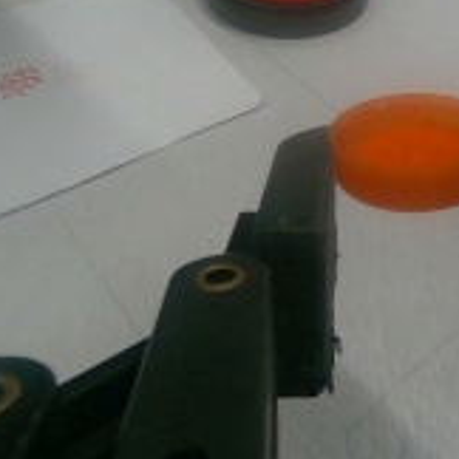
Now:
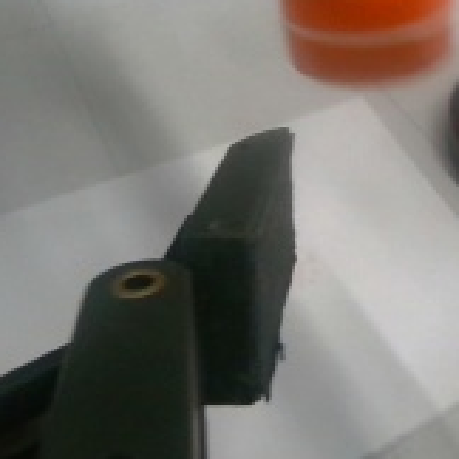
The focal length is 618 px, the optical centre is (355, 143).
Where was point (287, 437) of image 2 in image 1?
[62, 163]
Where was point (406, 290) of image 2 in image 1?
[162, 80]
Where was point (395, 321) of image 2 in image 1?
[151, 97]
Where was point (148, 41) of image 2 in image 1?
out of view
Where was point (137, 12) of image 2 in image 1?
out of view
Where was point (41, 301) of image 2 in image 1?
out of view
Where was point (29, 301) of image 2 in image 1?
out of view
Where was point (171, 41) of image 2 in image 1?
out of view
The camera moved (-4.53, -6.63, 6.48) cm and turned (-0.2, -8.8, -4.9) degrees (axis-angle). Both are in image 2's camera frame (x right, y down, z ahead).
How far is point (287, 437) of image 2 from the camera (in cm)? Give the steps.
In image 1: (62, 163)
Lens distortion: small
Corrected for the turn = (62, 163) rotated by (0.2, 8.8, 4.9) degrees = (171, 140)
Shift in y = 140 - 437 = -297 px
Pixels from centre = 140 - 143 = -3 px
Depth = (focal length * move down - pixels from centre * move ahead) / shift = (618 * (-6.63) - (-3) * 6.48) / (-297) = (-4097.34 - (-19.44)) / (-297) = -4077.9 / (-297) = 13.7 cm
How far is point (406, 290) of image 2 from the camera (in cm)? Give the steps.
In image 1: (162, 80)
Lens distortion: small
Corrected for the turn = (162, 80) rotated by (0.2, 8.8, 4.9) degrees = (268, 68)
Shift in y = 68 - 290 = -222 px
Pixels from centre = 68 - 143 = -75 px
Depth = (focal length * move down - pixels from centre * move ahead) / shift = (618 * (-6.63) - (-75) * 6.48) / (-222) = (-4097.34 - (-486)) / (-222) = -3611.34 / (-222) = 16.3 cm
